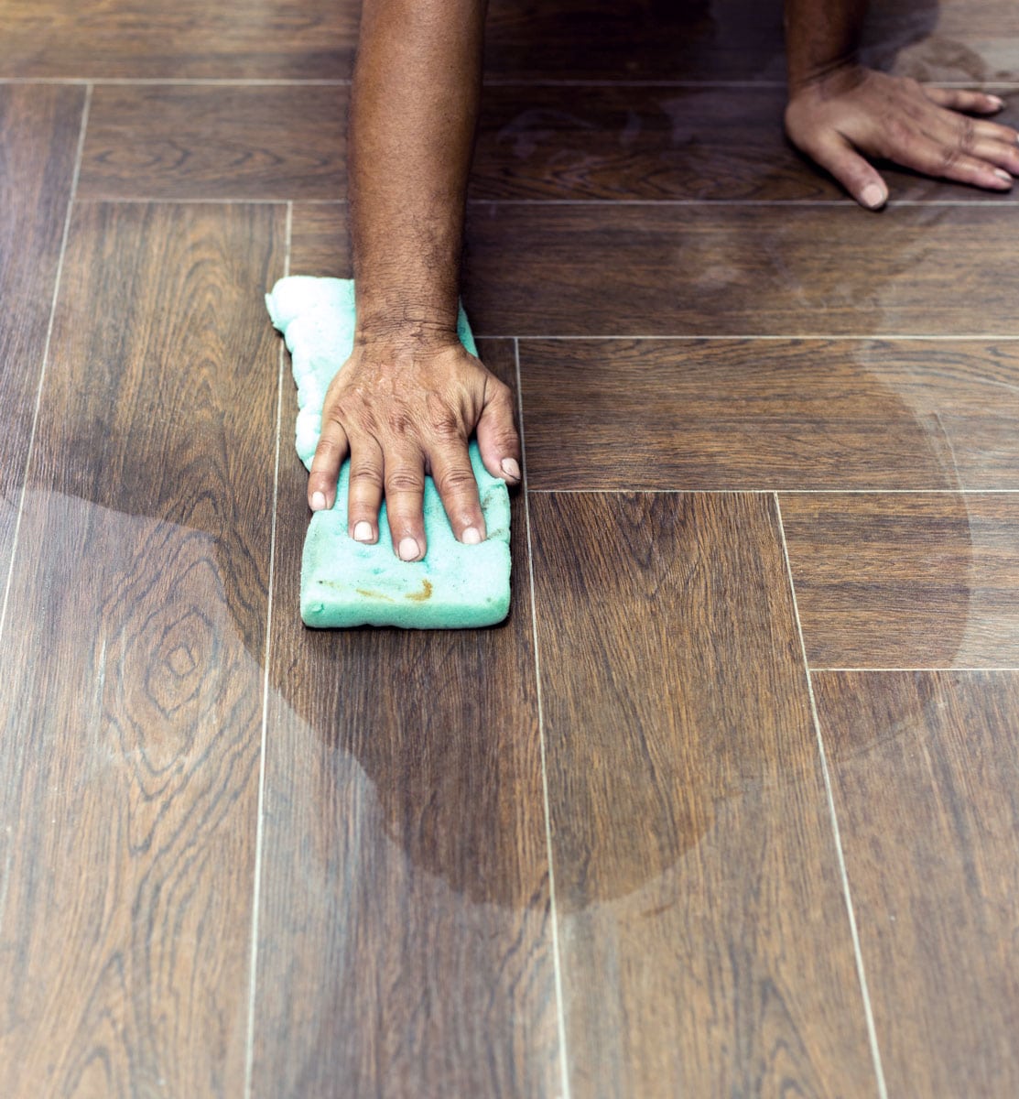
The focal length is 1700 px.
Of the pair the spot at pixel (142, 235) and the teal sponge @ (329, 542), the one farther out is the spot at pixel (142, 235).
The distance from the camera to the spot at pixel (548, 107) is 1.59 m.
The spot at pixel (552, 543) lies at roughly 1.30 m from the camera.
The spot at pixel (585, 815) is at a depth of 1.19 m.
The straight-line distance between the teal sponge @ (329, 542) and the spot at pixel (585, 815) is 0.28 m.
